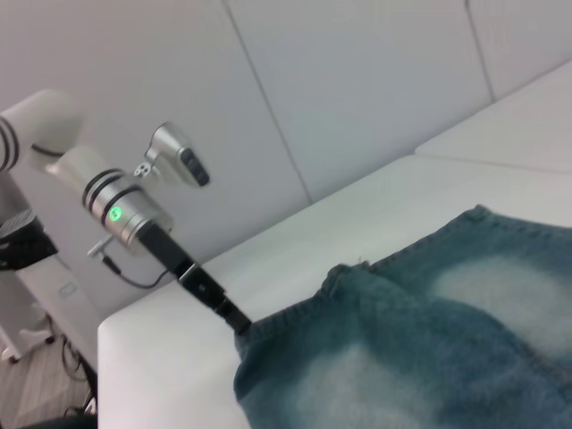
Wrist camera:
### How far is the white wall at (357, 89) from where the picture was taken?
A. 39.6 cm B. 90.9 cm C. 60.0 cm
B

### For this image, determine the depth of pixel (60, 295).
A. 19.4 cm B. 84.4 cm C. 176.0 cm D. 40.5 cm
C

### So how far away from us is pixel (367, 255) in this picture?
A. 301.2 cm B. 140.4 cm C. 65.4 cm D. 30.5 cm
C

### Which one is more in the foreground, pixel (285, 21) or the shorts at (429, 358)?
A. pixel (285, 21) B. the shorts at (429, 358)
B

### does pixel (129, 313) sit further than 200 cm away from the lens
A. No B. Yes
A

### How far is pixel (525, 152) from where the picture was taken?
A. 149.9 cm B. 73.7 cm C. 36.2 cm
B

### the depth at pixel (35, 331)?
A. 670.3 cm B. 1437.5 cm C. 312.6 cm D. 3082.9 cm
C

